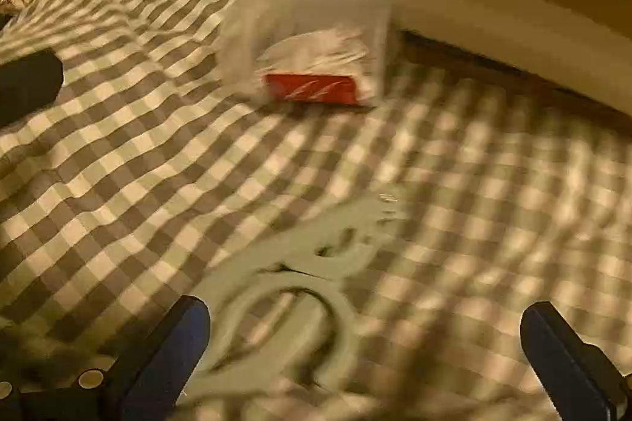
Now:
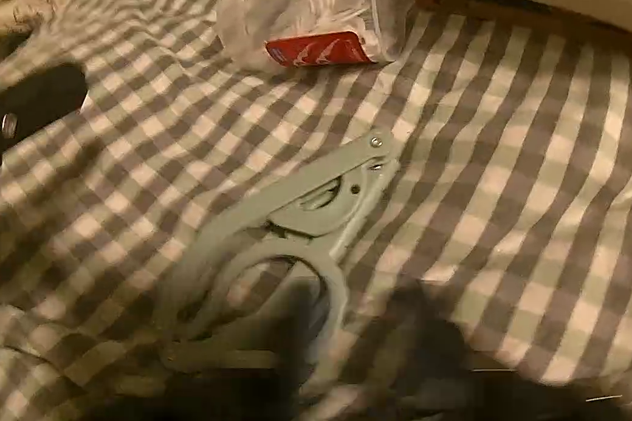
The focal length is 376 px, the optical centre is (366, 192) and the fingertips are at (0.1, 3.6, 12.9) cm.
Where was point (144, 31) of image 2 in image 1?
[134, 41]
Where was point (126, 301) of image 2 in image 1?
[117, 322]
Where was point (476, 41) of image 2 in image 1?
[455, 94]
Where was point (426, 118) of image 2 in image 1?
[411, 163]
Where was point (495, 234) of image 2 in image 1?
[476, 267]
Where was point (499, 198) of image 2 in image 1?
[479, 238]
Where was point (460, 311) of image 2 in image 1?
[450, 332]
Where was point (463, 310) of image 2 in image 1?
[452, 330]
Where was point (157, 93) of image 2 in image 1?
[149, 110]
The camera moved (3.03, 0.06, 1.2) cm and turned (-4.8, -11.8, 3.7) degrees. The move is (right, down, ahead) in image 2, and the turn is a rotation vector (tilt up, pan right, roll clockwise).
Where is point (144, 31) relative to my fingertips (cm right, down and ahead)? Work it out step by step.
Match in image 1: (134, 41)
Lens distortion: significant, but it mostly cancels in the depth
Corrected for the turn = (134, 41) rotated by (4.8, 11.8, -3.7) degrees = (215, 33)
Disparity in x = 215 − 144 = 71 px
Pixels from centre = 215 − 366 = -151 px
Depth = (focal length × move right − pixels from centre × move ahead) ÷ disparity = (376 × 3.03 − (-151) × 1.2) ÷ 71 = (1139.28 − (-181.2)) ÷ 71 = 1320.48 ÷ 71 = 18.6 cm
Right of the camera ≈ -13.7 cm
Down from the camera ≈ -9.9 cm
From the fingertips = (right, down, depth) − fingertips = (-13.7, -9.9, 18.6) − (0.1, 3.6, 12.9) = (-13.8, -13.5, 5.7) cm
Would closing now pinch that exact spot? no
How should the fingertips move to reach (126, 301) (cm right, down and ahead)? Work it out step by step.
Match in image 1: (117, 322)
Lens distortion: significant, but it mostly cancels in the depth
Corrected for the turn = (117, 322) rotated by (4.8, 11.8, -3.7) degrees = (227, 288)
Disparity in x = 227 − 126 = 101 px
Pixels from centre = 227 − 366 = -139 px
Depth = (focal length × move right − pixels from centre × move ahead) ÷ disparity = (376 × 3.03 − (-139) × 1.2) ÷ 101 = (1139.28 − (-166.8)) ÷ 101 = 1306.08 ÷ 101 = 12.9 cm
Right of the camera ≈ -10.0 cm
Down from the camera ≈ 4.6 cm
From the fingertips = (right, down, depth) − fingertips = (-10.0, 4.6, 12.9) − (0.1, 3.6, 12.9) = (-10.1, 1.0, 0.0) cm
Would closing now pinch that exact spot? no
